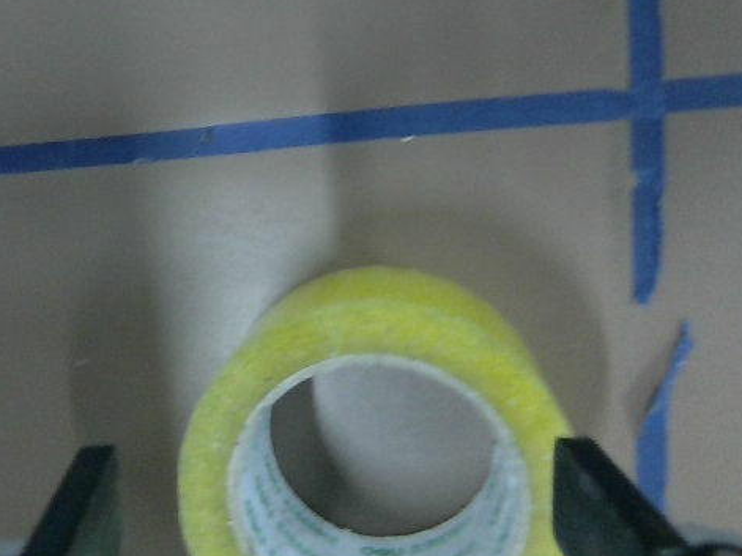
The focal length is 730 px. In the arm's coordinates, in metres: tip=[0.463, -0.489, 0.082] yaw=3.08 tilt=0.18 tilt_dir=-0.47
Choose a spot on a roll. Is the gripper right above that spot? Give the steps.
Roll: at (377, 314)
Where the gripper would land: (356, 362)
Error right in the image ≈ 0.009 m
Error up in the image ≈ 0.026 m
Image right, in the arm's axes = (cos(yaw), sin(yaw)) = (cos(3.08), sin(3.08)) = (-0.998, 0.062)
Image up, in the arm's axes = (-sin(yaw), cos(yaw)) = (-0.062, -0.998)
Move = error right × image right + error up × image up = 0.009 × (-0.998, 0.062) + 0.026 × (-0.062, -0.998) = (-0.011, -0.025) m
Target = tip + move = (0.463, -0.489) + (-0.011, -0.025) = (0.452, -0.514) m
Distance to move = √((-0.011)² + (-0.025)²) = 0.027 m
Lined up (within 0.02 m)? 0.027 ≥ 0.02, so no
